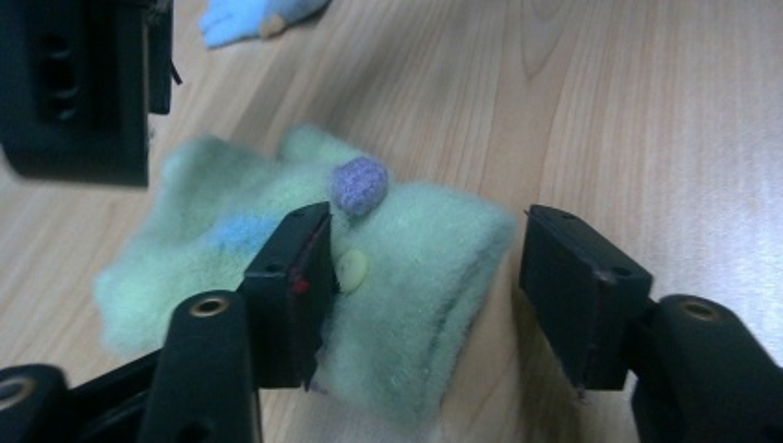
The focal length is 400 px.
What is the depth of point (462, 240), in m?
0.091
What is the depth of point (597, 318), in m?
0.069
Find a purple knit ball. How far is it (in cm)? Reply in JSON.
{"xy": [361, 178], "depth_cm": 9.7}
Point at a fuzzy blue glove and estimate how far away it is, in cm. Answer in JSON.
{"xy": [237, 19], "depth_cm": 26.5}
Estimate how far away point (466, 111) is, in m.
0.157
